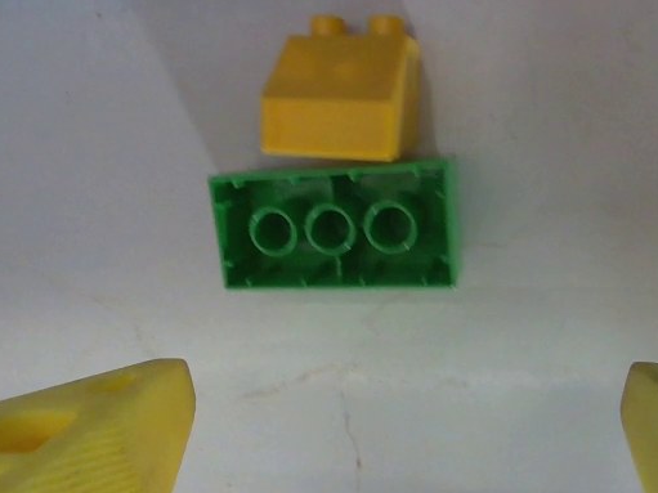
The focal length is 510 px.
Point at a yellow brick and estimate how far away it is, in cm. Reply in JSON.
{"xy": [338, 103], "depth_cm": 11.3}
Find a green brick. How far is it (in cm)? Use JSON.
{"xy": [335, 232], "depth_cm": 13.4}
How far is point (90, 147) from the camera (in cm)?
16.6
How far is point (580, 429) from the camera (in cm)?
14.8
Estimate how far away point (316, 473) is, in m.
0.172
